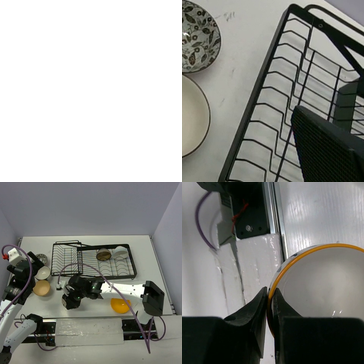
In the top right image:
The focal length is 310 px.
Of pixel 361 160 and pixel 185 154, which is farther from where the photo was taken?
pixel 185 154

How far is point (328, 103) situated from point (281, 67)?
0.104m

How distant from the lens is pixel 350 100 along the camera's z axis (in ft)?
1.726

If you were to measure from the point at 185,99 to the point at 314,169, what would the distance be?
0.313 m

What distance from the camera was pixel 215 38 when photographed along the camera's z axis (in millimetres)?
449

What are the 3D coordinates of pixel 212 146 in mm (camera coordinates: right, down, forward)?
(-86, 79, 443)

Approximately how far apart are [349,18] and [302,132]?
1.921 feet

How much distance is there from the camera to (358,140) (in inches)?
4.24

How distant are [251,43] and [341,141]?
0.451 m

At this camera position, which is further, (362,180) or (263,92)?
(263,92)

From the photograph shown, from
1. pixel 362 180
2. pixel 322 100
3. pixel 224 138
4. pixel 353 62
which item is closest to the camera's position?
pixel 362 180

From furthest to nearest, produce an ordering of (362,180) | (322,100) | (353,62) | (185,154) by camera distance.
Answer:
(322,100), (353,62), (185,154), (362,180)

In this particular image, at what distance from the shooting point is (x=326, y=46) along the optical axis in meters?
0.621

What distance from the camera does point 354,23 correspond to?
68.3 centimetres

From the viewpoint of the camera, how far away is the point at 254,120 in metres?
0.492

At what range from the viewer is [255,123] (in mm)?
489

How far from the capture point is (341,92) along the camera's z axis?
0.560 meters

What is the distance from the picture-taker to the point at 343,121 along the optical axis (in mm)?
516

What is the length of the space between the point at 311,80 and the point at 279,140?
132 mm

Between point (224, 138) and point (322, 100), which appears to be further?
point (322, 100)

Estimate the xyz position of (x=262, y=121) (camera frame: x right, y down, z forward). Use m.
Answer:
(-0.018, 0.048, 0.497)

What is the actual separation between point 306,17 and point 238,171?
0.238 metres

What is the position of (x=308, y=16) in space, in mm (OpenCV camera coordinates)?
(48, -105, 449)
